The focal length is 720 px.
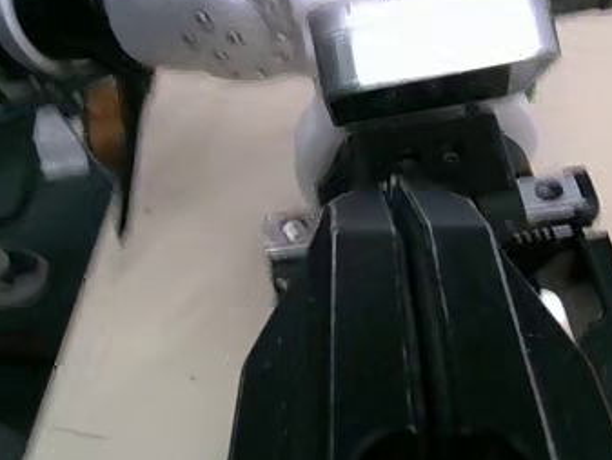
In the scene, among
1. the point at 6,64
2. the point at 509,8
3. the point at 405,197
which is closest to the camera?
the point at 405,197

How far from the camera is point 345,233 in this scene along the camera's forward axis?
75mm

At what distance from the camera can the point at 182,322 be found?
317mm

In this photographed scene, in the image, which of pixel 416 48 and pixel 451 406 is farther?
pixel 416 48

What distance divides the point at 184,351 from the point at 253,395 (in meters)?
0.250

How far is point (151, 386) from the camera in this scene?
29.9 centimetres

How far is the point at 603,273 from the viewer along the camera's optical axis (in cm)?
15.4

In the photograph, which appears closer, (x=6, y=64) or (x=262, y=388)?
(x=262, y=388)

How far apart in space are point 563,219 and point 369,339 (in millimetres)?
102

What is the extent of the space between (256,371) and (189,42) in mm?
185

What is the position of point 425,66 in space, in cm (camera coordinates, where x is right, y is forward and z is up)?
(2.0, 12.0, 2.8)

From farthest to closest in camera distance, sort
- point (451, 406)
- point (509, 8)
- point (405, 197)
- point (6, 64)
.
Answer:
point (6, 64) > point (509, 8) > point (405, 197) > point (451, 406)

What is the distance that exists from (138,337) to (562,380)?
268 mm

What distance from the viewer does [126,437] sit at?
11.25 inches

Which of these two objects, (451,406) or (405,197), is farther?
(405,197)

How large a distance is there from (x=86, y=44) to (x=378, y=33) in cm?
17.1

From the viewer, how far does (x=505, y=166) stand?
0.479ft

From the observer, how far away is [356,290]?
2.68 inches

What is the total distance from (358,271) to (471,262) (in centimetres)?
1.1

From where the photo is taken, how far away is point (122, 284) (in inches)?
12.85

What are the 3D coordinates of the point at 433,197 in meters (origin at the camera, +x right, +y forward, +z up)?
(0.014, 0.081, 0.004)

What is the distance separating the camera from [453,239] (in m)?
0.073

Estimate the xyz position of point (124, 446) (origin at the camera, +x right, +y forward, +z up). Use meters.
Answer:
(-0.069, 0.283, -0.081)
